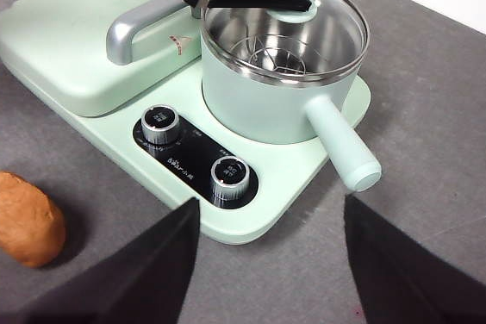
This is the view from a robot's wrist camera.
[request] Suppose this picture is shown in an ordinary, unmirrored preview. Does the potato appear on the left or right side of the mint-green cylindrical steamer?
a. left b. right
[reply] a.
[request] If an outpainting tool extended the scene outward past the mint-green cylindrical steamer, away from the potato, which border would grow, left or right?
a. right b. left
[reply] a.
